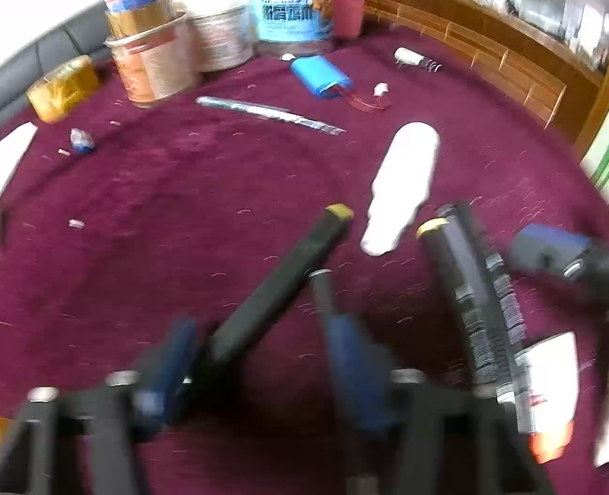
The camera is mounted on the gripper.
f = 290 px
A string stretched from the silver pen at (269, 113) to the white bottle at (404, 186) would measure 0.128 metres.
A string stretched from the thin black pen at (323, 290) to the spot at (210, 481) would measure 0.104 metres.
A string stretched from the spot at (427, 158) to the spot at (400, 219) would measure 0.050 metres.
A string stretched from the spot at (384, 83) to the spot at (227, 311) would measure 0.267 metres.
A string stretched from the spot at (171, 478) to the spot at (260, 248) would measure 0.125 metres.
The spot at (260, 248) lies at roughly 0.154 metres from the camera.
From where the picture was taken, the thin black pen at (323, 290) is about 0.139 metres away.
